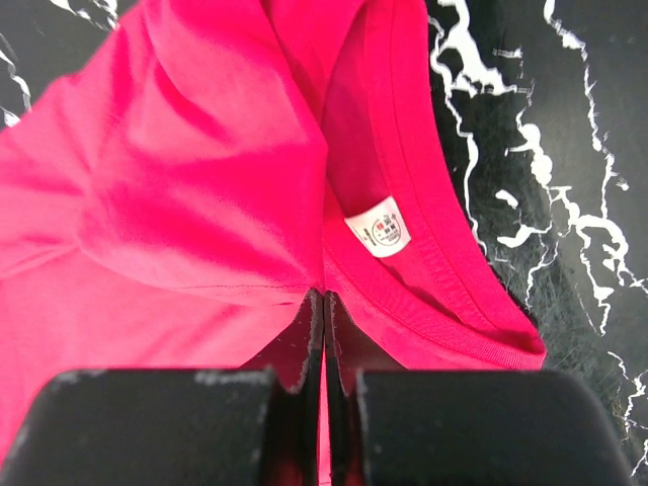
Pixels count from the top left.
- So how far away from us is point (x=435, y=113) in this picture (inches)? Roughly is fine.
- About 7 in
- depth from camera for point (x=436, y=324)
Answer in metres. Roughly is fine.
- About 0.21 m
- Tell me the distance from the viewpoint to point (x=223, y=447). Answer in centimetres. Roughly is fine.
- About 3 cm
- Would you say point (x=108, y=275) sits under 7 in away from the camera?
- No
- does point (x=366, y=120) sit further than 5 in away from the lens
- Yes
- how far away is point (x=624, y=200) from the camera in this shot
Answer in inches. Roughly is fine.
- About 7 in
